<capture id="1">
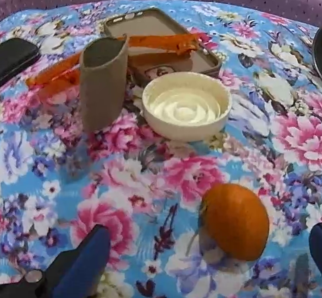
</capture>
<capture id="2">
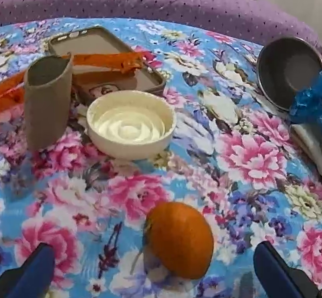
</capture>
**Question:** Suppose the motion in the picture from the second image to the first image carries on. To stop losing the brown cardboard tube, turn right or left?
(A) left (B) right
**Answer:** (B) right

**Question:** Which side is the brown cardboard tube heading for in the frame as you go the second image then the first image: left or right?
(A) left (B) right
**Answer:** (B) right

